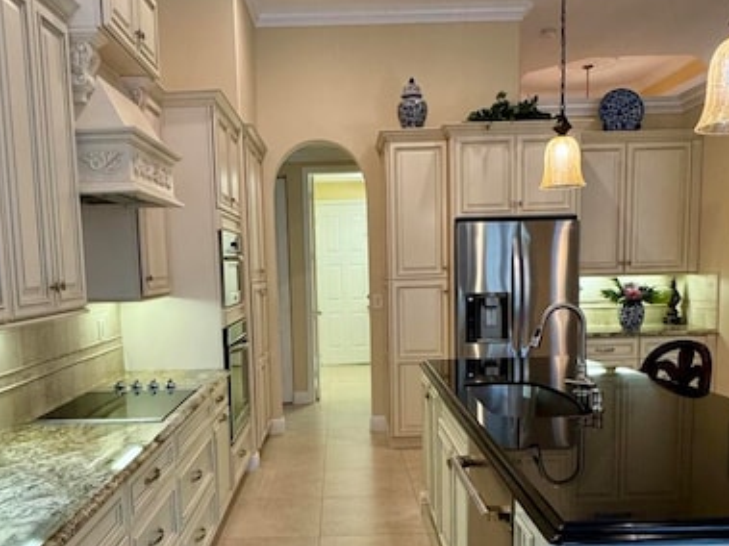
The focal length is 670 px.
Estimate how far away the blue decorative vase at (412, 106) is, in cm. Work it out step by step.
Endpoints: (412, 77), (412, 129)
True span ≈ 39.7 cm
Span in the image = 129 − 77 = 52 px
Distance = focal length × true span / span in the image = 670 × 39.7 / 52 = 511.5 cm
